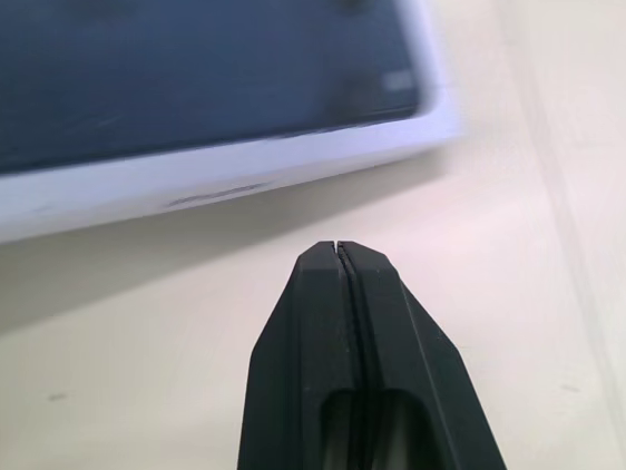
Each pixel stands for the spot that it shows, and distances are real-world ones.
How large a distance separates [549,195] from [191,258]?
0.183 meters

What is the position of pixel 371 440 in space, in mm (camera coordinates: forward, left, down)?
(65, -9, 30)

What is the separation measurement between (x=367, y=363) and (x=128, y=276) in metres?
0.087

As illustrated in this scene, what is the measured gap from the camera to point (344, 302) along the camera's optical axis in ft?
0.245

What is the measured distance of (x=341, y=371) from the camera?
0.201ft

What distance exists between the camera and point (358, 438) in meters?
0.066

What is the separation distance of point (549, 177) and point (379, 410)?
0.204 metres

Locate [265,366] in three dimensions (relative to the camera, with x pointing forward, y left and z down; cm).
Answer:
(6.4, 0.7, 1.9)

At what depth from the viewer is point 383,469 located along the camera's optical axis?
6.5 cm

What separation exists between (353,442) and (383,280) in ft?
0.087

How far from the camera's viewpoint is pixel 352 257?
86 mm

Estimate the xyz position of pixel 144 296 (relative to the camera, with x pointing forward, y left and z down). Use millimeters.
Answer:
(127, 50, 18)

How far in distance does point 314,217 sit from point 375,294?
0.080 meters

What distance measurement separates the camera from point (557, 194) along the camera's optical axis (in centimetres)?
22.6

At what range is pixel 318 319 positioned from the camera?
0.226 feet

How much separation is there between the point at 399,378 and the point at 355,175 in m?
0.108

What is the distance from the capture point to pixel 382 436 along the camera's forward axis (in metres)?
0.064

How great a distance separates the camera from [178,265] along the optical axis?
0.130 metres
